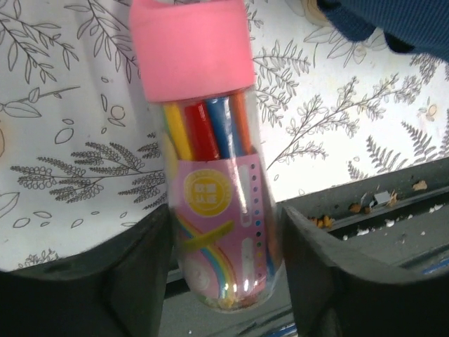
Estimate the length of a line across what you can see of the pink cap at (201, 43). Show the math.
Real size ≈ 3.8 cm
Edge pixels: (136, 53), (249, 37)
Size in the image = sqrt((249 - 136)^2 + (53 - 37)^2) = 114 px
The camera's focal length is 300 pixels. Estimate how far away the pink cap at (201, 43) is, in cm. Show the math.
Depth = focal length * real size / size in the image = 300 * 3.8 / 114 = 10.0 cm
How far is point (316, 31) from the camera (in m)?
0.153
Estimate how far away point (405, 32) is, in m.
0.098
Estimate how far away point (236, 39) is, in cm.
9.9
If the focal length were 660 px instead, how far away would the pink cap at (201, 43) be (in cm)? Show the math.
Depth = focal length * real size / size in the image = 660 * 3.8 / 114 = 22.0 cm
